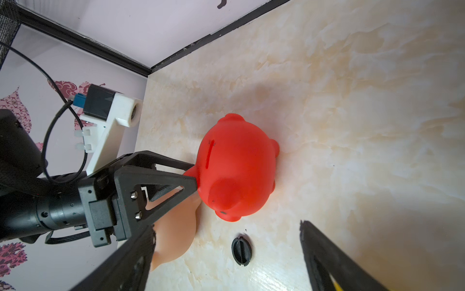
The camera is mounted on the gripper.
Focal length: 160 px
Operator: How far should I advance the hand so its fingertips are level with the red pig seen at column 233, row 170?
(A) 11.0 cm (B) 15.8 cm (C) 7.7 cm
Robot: (C) 7.7 cm
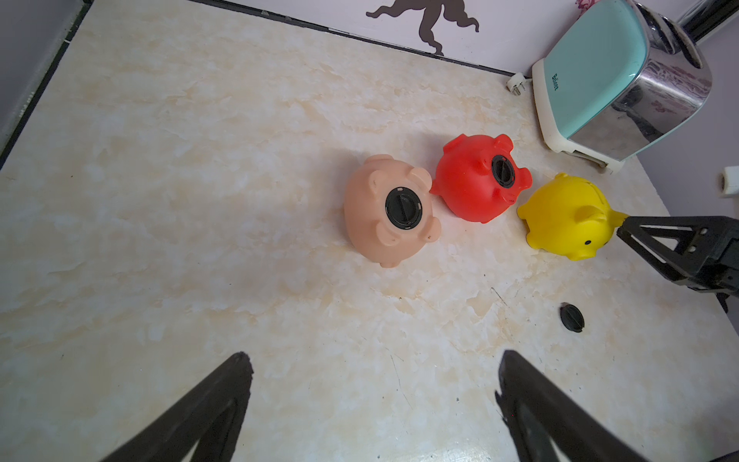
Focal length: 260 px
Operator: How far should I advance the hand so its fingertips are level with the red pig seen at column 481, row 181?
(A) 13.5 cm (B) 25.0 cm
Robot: (B) 25.0 cm
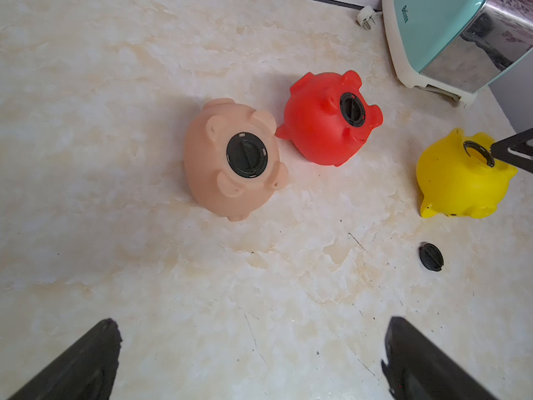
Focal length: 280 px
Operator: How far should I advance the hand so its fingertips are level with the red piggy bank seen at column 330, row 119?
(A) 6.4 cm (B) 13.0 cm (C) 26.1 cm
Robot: (C) 26.1 cm
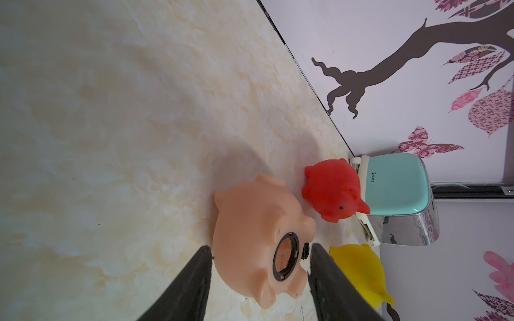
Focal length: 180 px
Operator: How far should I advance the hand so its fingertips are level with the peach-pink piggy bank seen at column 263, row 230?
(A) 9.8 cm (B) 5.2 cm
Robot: (B) 5.2 cm
